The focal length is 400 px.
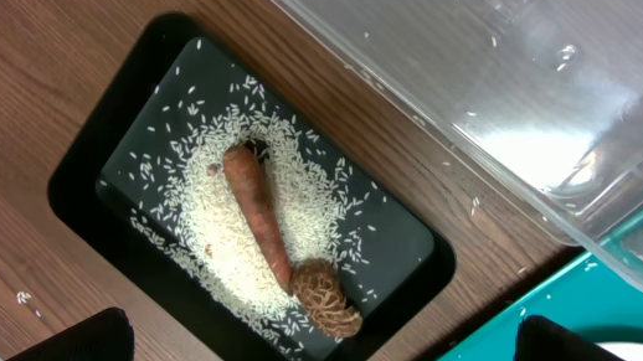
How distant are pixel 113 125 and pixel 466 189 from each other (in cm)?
28.0

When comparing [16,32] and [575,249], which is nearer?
[575,249]

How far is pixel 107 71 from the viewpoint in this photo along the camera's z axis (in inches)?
12.78

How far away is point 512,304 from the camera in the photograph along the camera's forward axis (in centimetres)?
30.2

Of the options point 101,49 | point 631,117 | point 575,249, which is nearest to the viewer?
point 631,117

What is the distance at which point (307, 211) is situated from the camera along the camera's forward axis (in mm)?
317

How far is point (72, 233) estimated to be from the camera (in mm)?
358

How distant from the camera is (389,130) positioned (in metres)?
0.30

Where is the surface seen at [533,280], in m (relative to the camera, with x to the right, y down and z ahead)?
(0.161, 0.077, 0.302)

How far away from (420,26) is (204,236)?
23.2cm

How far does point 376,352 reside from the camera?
33.3 cm

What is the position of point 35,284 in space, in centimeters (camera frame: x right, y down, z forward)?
(-26.9, 9.8, 37.6)

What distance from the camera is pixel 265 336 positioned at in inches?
13.49

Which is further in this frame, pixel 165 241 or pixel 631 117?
pixel 165 241

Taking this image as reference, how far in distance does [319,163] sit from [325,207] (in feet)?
0.12

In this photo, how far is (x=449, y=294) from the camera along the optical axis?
31.5cm

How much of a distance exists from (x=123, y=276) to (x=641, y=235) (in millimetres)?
389

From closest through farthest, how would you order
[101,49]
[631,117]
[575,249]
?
[631,117]
[575,249]
[101,49]

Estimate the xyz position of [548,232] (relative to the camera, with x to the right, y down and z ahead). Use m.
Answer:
(0.168, 0.039, 0.294)

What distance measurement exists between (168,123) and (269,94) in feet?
0.29

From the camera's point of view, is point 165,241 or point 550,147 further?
point 165,241

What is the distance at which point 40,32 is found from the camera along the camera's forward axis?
32.8 centimetres

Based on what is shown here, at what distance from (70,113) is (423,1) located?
29.4 cm
